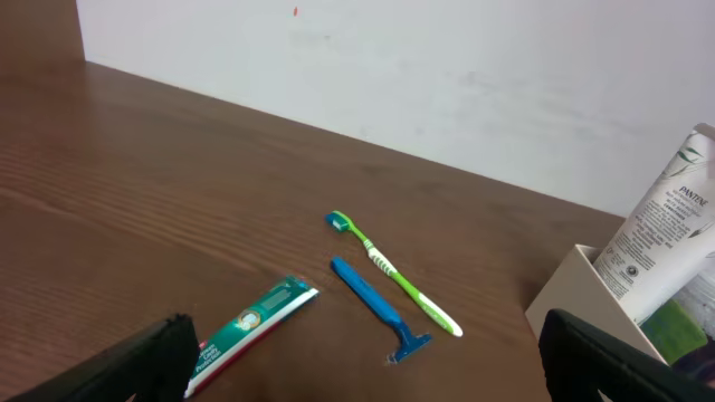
(1) To pass between the white Pantene tube at (646, 264) and the long blue handle without going around either, which side of the long blue handle should the fingers skim past, right or left?
Solution: right
(2) Sweeping the long blue handle closer to the white Pantene tube at (646, 264): fingers go on which side of the long blue handle, left or right, in the camera view?
Solution: left
